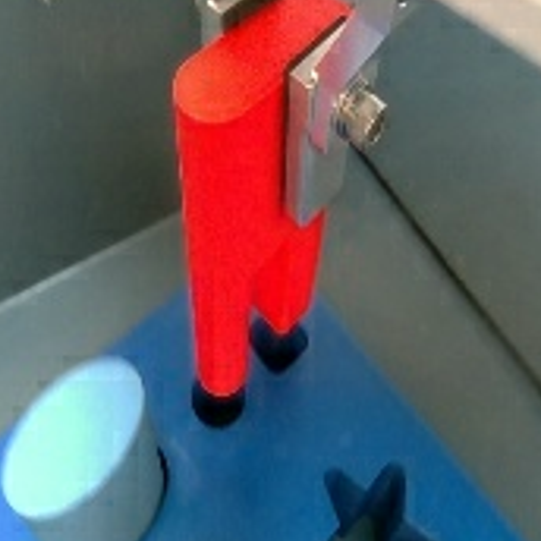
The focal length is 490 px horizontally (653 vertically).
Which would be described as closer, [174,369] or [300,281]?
[300,281]

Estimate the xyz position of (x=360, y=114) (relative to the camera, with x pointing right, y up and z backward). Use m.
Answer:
(0.020, 0.027, -0.112)

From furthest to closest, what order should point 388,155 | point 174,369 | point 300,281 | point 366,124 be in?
point 388,155
point 174,369
point 300,281
point 366,124

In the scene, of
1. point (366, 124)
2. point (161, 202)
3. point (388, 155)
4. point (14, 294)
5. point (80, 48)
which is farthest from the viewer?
point (388, 155)

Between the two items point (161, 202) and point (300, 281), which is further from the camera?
point (161, 202)

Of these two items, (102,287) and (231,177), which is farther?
(102,287)

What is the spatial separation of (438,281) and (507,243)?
0.137 feet

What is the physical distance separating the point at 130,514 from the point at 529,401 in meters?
0.216

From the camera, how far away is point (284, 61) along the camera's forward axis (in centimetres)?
11.8

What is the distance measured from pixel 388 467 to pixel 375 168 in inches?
7.22

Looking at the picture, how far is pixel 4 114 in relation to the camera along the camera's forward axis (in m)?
0.237

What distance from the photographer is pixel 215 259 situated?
0.455 feet

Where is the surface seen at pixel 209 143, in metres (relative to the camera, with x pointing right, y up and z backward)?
(-0.014, 0.022, -0.114)

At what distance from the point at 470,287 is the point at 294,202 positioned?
0.629 feet

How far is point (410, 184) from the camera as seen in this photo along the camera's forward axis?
32.1 cm

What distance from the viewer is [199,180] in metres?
0.122

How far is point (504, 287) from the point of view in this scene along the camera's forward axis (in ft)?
0.924

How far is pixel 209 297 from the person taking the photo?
0.149 m

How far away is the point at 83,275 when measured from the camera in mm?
286

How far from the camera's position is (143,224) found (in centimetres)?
30.4

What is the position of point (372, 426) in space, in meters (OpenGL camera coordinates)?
(0.041, -0.047, -0.202)

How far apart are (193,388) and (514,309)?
0.185 m

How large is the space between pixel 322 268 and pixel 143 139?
0.121 meters
